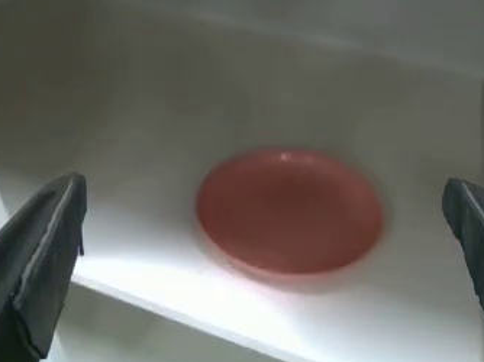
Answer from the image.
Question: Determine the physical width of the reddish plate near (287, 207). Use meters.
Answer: 0.172 meters

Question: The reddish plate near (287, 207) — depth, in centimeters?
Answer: 45.6 centimeters

